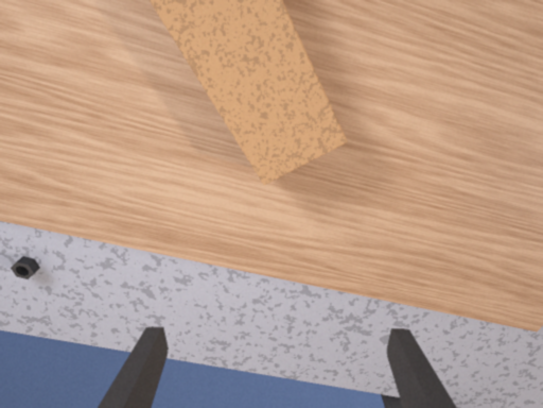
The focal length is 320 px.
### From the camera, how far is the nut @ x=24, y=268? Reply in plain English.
I'd say 10.6 in.

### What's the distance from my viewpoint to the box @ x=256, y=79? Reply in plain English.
6.9 in from the camera.

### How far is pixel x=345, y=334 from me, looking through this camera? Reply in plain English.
12.0 in.

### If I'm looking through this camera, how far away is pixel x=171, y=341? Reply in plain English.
I'd estimate 12.2 in.

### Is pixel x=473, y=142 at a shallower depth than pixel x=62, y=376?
yes

